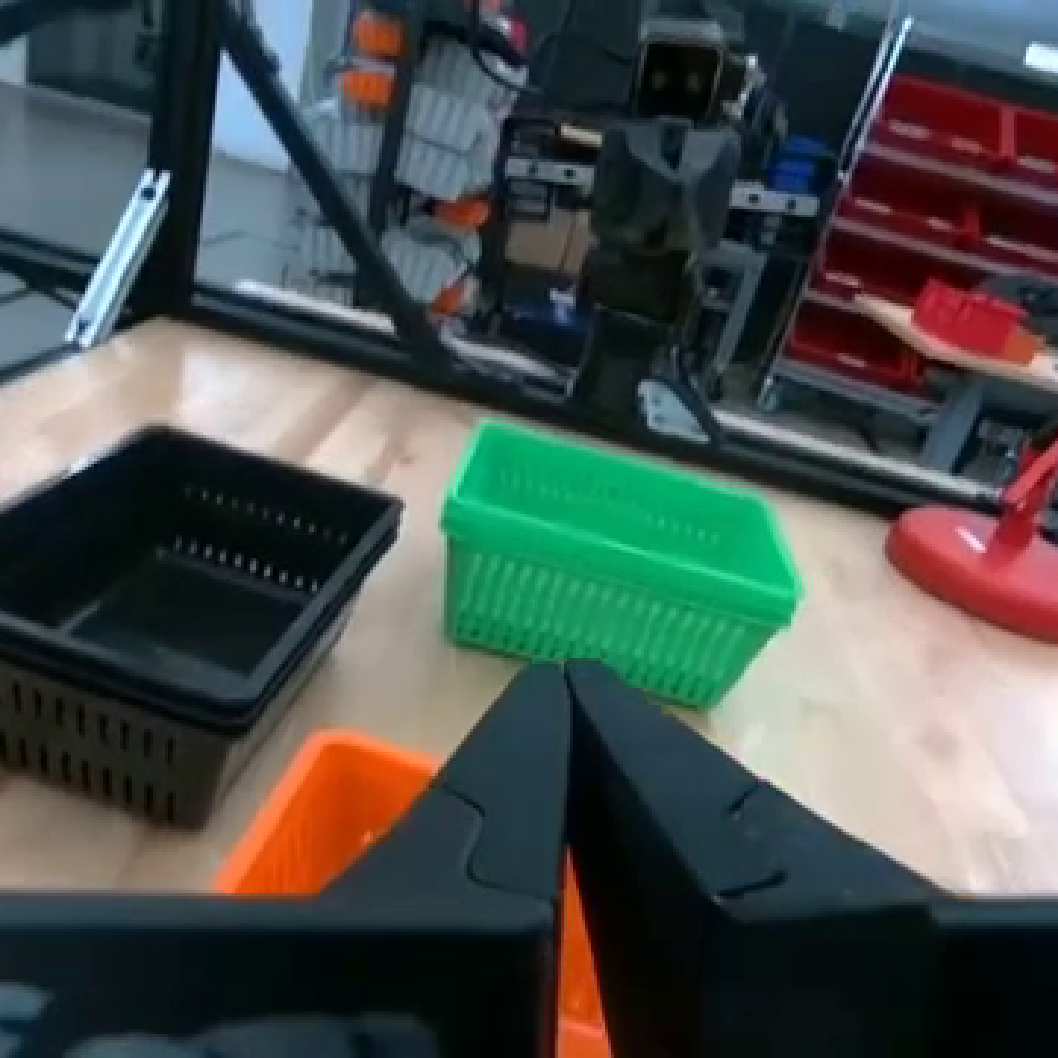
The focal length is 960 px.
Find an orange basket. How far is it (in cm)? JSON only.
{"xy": [354, 780], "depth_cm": 23.5}
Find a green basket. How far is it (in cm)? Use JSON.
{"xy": [621, 568], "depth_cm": 38.1}
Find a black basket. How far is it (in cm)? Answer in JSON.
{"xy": [124, 612], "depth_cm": 36.7}
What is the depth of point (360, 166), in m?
2.490
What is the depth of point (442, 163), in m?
2.507
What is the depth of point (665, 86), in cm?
51.3
